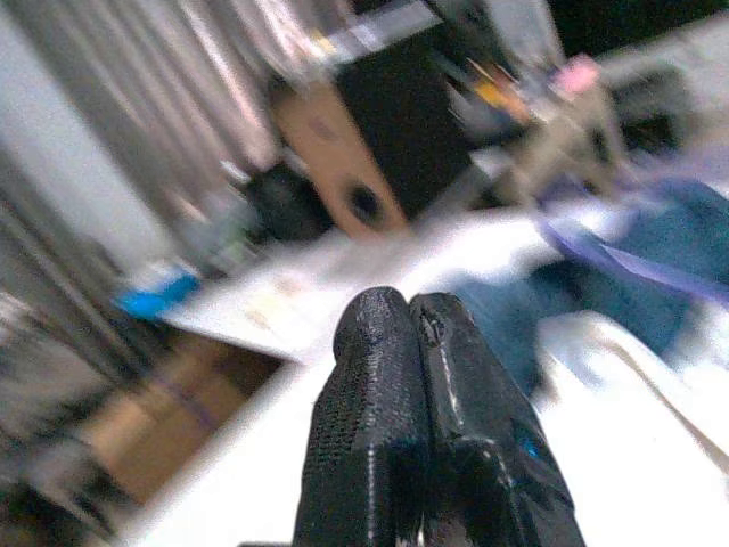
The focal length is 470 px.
Measured in 3D, the distance from the surface at (533, 277) to the surface at (351, 312) is 11.8 inches.
Of the surface at (351, 312) and the surface at (609, 303), the more distant from the viewpoint is the surface at (609, 303).
A string stretched from the surface at (324, 143) to the surface at (604, 423) would measure 29.6 inches.
The surface at (609, 303) and the surface at (684, 451) sit about 4.0 inches from each other.
The estimated depth of the surface at (422, 359) from the camera is 3.0 inches.
